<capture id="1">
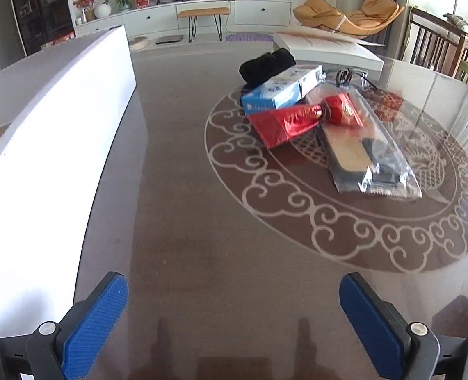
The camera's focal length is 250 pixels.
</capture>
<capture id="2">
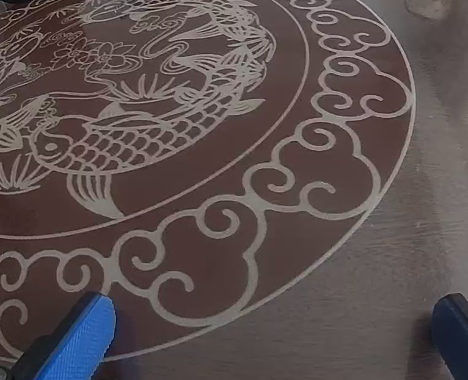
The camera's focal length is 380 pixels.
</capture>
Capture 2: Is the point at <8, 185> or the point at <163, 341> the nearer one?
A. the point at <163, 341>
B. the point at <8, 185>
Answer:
A
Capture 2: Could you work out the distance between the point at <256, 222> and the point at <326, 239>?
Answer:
25 millimetres
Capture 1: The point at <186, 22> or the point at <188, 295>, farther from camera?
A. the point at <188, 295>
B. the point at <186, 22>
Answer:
B
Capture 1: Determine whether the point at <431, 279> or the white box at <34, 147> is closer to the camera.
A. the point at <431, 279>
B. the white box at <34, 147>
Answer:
B
